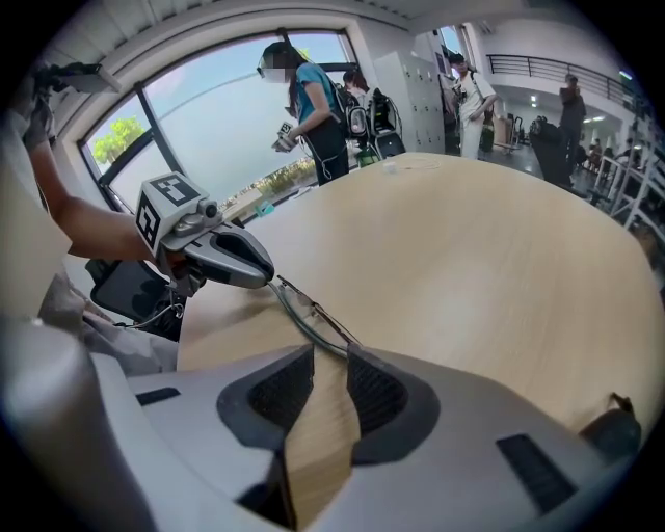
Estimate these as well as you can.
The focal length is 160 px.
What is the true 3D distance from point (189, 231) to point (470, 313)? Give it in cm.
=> approximately 33.4 centimetres
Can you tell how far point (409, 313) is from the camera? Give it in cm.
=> approximately 14.9 centimetres
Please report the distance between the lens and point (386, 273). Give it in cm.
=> approximately 19.4 centimetres
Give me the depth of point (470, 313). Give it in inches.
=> approximately 4.9 inches
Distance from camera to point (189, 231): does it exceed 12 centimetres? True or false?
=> true
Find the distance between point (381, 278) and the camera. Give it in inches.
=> approximately 7.5 inches
